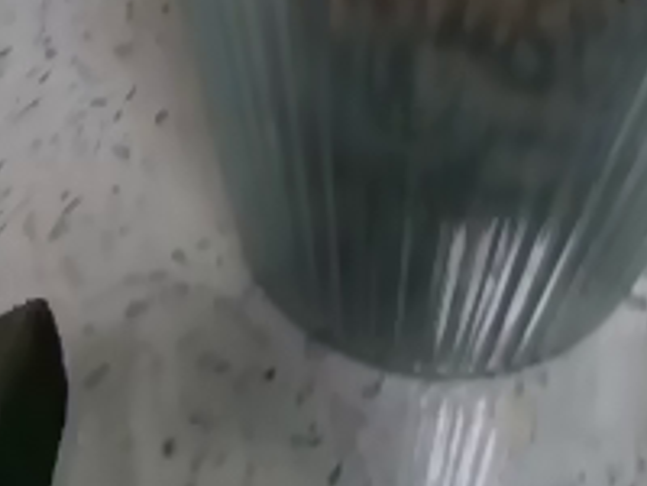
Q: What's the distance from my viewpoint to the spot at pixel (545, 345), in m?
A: 0.158 metres
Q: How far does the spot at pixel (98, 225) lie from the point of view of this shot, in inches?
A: 7.2 inches
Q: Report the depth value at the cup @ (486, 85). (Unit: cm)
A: 10.5 centimetres
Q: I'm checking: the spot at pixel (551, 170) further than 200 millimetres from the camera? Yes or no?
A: no
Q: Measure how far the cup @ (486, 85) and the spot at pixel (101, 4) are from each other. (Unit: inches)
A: 4.9 inches
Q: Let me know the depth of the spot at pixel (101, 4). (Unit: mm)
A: 211 millimetres
